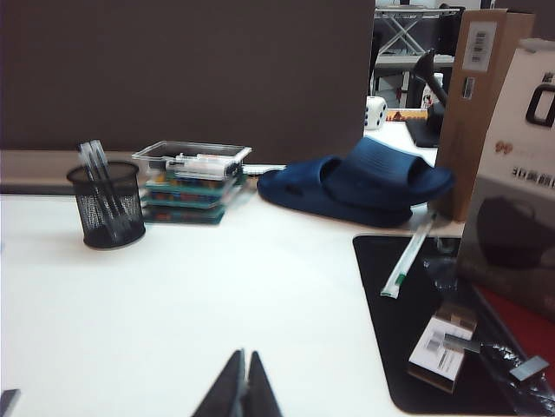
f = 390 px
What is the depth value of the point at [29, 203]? Its depth is about 69.0 cm.
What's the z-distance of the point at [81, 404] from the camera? Around 31.8 cm.
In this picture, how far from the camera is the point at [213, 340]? Looks like 38.2 cm.
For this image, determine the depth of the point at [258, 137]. 78.2 cm, roughly.
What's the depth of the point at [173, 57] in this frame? 72.4 cm.
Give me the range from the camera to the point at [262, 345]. I'd say 37.6 cm.
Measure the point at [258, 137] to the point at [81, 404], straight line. Somewhere around 56.2 cm.
